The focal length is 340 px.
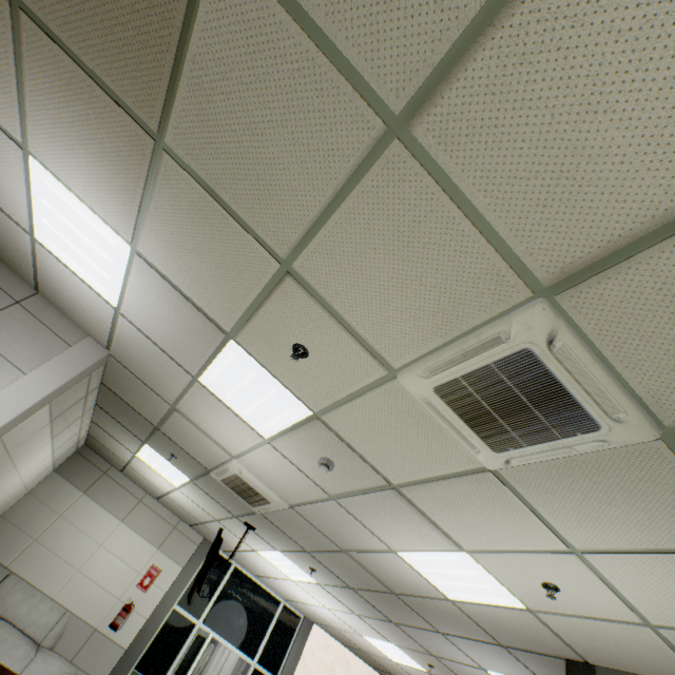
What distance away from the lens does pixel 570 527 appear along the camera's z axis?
7.98 feet

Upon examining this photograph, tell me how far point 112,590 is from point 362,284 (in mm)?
8596

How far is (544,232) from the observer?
142 cm

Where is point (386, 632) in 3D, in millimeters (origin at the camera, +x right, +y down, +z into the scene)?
(899, 5404, 6188)

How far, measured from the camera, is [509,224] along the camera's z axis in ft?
4.77

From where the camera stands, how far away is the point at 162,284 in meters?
2.77

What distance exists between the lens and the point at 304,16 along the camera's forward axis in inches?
52.8

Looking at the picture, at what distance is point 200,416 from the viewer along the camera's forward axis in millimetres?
3998

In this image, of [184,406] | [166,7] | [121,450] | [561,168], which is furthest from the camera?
[121,450]

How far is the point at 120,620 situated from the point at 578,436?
874 centimetres

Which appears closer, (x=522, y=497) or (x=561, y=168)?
(x=561, y=168)

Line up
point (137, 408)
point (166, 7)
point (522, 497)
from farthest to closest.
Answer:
point (137, 408), point (522, 497), point (166, 7)

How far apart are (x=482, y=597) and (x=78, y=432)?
688 cm

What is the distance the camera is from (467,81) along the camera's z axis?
1.24m

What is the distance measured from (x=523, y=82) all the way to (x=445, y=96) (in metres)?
0.26

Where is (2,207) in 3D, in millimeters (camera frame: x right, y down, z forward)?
(-3089, -1202, 3113)

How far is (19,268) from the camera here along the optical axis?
12.2 feet

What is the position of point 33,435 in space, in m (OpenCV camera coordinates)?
(-3.81, 1.22, 4.23)

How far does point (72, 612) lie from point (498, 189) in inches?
373

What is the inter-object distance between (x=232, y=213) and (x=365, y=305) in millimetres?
988

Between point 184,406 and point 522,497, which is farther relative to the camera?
point 184,406

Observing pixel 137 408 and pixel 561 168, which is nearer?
pixel 561 168

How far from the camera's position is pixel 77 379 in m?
3.84
